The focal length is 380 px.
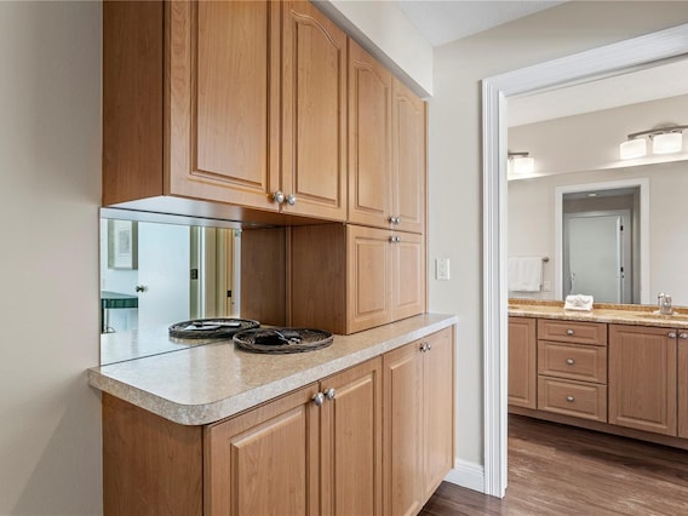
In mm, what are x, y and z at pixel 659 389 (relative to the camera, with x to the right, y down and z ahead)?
(2091, 871, 2500)

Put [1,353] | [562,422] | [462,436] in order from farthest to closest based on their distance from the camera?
[562,422]
[462,436]
[1,353]

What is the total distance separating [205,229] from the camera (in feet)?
5.08

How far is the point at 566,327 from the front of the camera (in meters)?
2.83

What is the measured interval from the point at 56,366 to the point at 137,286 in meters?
0.34

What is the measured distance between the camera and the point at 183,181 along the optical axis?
3.25 ft

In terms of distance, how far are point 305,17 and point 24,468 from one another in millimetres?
1594

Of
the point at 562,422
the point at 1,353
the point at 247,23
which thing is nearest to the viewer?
the point at 1,353

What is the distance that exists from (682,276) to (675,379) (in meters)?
0.82

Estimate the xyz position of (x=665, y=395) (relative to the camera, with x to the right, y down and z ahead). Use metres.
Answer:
(2.12, 0.91, 2.49)

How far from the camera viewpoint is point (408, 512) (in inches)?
64.4

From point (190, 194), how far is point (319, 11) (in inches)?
36.6

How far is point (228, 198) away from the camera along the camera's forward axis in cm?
111

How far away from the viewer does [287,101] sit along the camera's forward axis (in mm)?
1293

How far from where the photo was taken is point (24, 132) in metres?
1.02

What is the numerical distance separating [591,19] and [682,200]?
1.84 meters

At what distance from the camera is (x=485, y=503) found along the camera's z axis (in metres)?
1.96

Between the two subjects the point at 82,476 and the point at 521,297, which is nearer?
the point at 82,476

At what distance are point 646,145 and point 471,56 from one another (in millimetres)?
1874

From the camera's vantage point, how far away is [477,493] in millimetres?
2041

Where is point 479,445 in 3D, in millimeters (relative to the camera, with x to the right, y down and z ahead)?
(739, 1022, 2083)

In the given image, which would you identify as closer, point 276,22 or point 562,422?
point 276,22

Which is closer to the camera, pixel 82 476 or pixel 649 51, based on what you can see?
pixel 82 476
